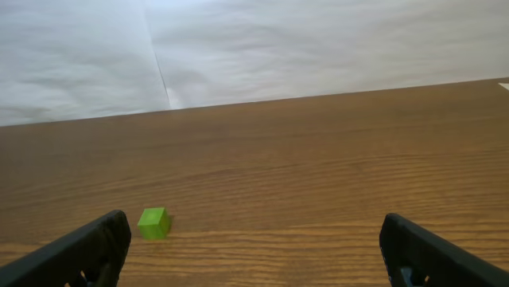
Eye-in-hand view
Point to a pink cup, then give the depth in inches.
Not in this picture

What gripper opening do I need for the green cube, in inches?
1.6 inches

